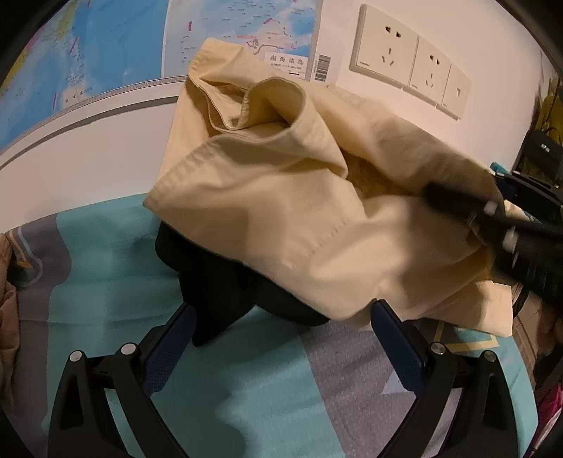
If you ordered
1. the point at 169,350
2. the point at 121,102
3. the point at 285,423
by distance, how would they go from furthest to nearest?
the point at 121,102, the point at 285,423, the point at 169,350

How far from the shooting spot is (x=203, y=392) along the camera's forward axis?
0.391ft

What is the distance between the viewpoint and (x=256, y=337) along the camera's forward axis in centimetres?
15.7

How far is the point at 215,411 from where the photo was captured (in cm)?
11.1

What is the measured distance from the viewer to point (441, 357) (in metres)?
0.053

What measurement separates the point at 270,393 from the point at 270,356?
30 mm

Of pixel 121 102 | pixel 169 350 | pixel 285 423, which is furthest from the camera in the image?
pixel 121 102

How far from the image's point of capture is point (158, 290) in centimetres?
16.9

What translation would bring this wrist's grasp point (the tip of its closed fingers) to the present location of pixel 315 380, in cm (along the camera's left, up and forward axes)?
(-2.6, -6.7, 0.7)

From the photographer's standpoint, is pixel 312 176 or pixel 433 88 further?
pixel 433 88

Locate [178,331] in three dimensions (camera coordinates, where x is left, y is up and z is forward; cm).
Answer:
(4.9, -4.1, 8.8)

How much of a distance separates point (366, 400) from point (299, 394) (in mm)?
54

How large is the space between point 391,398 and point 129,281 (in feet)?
0.834

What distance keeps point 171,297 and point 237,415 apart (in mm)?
112

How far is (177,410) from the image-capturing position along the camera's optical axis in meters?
0.105

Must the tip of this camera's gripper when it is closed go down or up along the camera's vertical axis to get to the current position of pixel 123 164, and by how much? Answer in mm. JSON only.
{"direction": "up", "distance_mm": 123}

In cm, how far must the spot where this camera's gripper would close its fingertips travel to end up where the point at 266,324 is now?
4.9

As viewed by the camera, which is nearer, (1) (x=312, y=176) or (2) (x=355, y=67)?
(1) (x=312, y=176)

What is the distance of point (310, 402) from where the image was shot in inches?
4.88

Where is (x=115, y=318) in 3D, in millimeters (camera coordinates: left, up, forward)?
(145, -66, 141)

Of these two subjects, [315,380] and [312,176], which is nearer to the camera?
[312,176]

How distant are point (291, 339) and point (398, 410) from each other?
113 mm

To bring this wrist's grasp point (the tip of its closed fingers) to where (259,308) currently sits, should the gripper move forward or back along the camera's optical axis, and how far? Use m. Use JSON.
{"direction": "forward", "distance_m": 0.045}

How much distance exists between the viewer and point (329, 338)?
0.163m

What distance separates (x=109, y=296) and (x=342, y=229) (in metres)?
0.206

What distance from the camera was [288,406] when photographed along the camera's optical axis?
0.121 m

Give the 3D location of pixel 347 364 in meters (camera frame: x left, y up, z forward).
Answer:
(-0.052, -0.096, 0.148)
